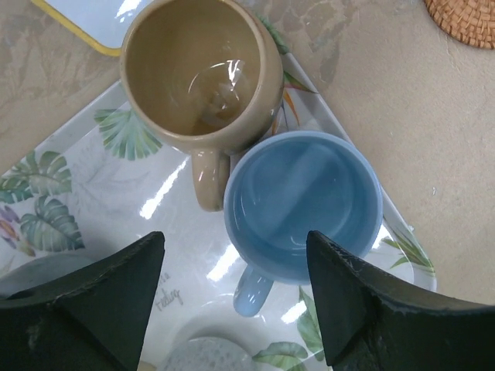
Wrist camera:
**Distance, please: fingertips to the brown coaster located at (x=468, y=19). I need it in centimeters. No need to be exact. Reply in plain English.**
The gap is 25 centimetres.

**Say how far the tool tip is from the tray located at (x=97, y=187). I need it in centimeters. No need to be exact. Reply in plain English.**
Around 19 centimetres, I'd say.

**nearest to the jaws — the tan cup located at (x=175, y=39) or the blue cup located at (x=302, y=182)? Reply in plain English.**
It's the blue cup that's closer.

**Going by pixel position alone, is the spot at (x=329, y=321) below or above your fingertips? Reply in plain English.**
In the picture, the spot at (x=329, y=321) is below the fingertips.

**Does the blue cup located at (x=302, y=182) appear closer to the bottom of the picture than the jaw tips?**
No.

